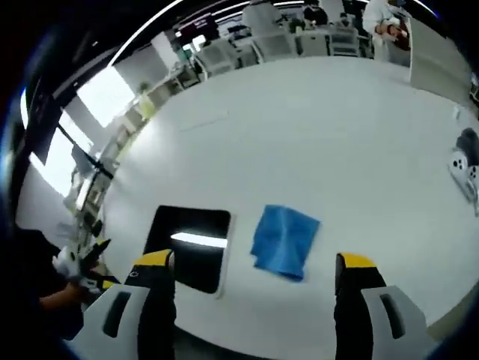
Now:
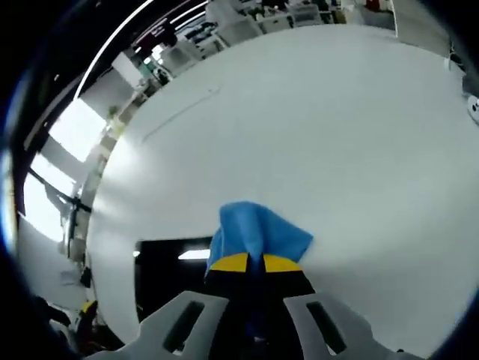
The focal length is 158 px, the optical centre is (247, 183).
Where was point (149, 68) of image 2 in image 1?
[186, 55]
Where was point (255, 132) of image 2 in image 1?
[244, 159]
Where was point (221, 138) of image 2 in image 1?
[225, 156]
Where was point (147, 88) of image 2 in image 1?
[181, 73]
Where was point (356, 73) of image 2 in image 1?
[334, 124]
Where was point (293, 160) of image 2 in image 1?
[255, 181]
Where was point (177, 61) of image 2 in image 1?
[213, 58]
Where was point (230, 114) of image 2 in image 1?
[236, 140]
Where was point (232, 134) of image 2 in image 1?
[232, 156]
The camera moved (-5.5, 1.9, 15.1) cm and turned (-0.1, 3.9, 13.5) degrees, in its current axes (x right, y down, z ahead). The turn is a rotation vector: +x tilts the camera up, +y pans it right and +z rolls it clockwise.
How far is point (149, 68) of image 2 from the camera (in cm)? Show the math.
In image 1: (186, 55)
Lens distortion: too large to triangulate
Depth by eye ≈ 229.2 cm
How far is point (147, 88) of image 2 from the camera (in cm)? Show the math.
In image 1: (181, 73)
Lens distortion: too large to triangulate
Depth by eye ≈ 279.2 cm
